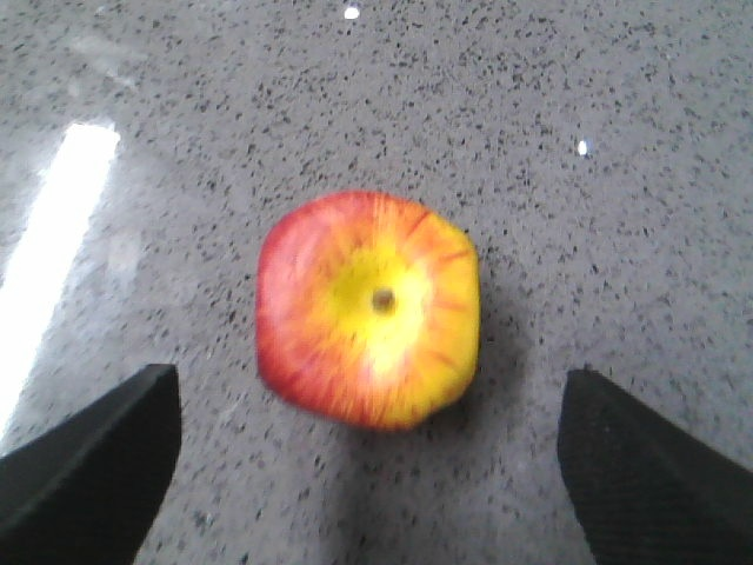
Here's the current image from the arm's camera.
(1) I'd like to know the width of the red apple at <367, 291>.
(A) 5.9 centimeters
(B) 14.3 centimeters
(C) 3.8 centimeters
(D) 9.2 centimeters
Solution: A
